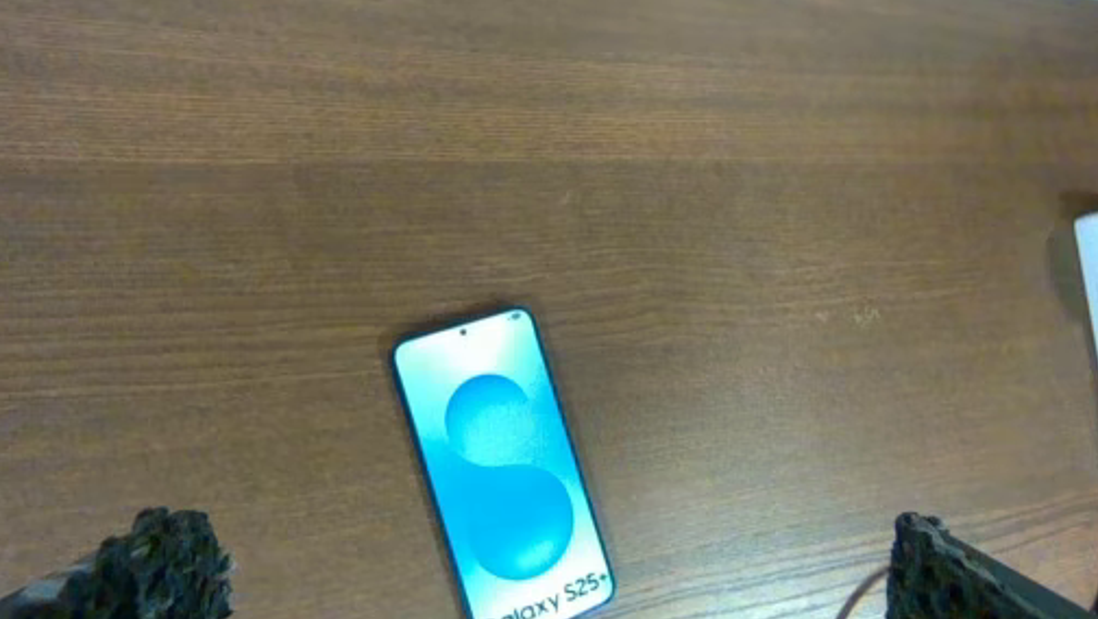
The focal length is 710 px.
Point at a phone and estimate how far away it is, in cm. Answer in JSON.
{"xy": [491, 437], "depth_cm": 35.0}
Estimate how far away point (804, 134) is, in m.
0.465
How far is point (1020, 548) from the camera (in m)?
0.485
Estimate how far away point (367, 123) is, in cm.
35.9
